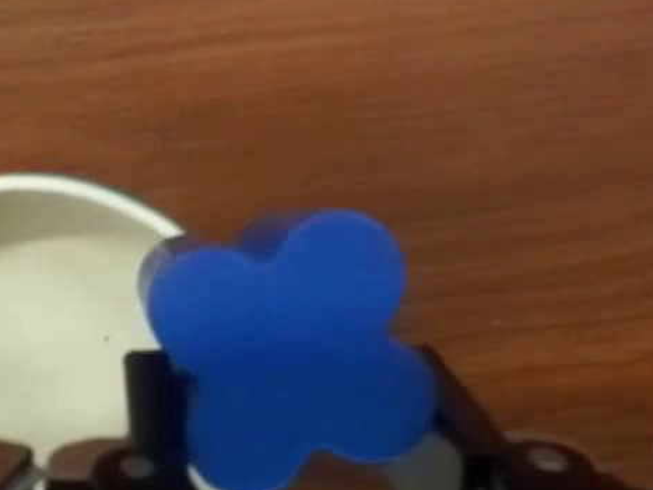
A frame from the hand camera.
Prompt: Compute the norm of the vector from point (599, 163) to the blue flower-shaped block at (291, 349). I need it in m. Tell me briefly.
Response: Best guess: 0.198 metres.

Prompt: 0.08 metres: is the blue flower-shaped block at (291, 349) farther than that from the camera?
Response: Yes.

Prompt: Would point (220, 326) be more than 0.4 metres from the camera in this shot?
Response: No.

